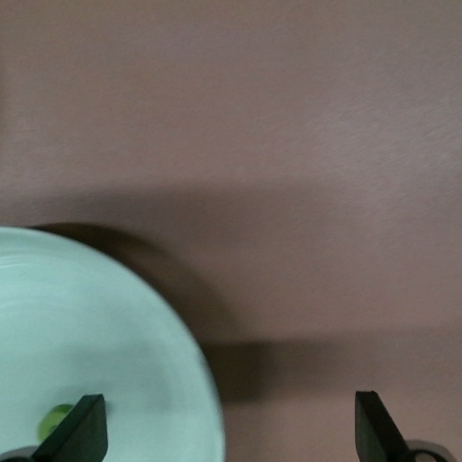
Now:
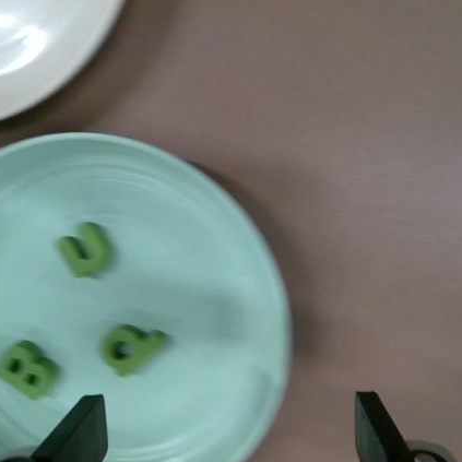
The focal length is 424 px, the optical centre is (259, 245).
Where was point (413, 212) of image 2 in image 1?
[299, 192]
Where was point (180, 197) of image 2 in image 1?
[60, 262]
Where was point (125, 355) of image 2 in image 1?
hidden
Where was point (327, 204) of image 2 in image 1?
[211, 216]
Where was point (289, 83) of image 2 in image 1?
[128, 111]
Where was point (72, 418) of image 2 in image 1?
on the gripper
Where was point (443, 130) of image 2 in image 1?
[297, 99]
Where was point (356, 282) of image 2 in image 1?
[271, 282]
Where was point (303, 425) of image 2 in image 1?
[277, 445]
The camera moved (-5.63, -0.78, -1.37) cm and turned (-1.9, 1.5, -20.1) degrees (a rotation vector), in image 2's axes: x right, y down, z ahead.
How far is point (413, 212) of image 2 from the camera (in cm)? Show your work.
Match in image 1: (299, 192)
Lens distortion: small
Corrected for the turn = (299, 192) rotated by (1.9, -1.5, 20.1) degrees = (306, 193)
Disparity in x = 306 - 413 = -107 px
Pixels from centre = 306 - 259 = 47 px
Depth = (focal length × move right - pixels from centre × move ahead) / disparity = (424 × (-5.63) - 47 × (-1.37)) / (-107) = (-2387.12 - (-64.39)) / (-107) = -2322.73 / (-107) = 21.7 cm
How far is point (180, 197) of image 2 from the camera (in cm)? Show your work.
Match in image 1: (60, 262)
Lens distortion: small
Corrected for the turn = (60, 262) rotated by (1.9, -1.5, 20.1) degrees = (55, 176)
Disparity in x = 55 - 180 = -125 px
Pixels from centre = 55 - 259 = -204 px
Depth = (focal length × move right - pixels from centre × move ahead) / disparity = (424 × (-5.63) - (-204) × (-1.37)) / (-125) = (-2387.12 - 279.48) / (-125) = -2666.6 / (-125) = 21.3 cm
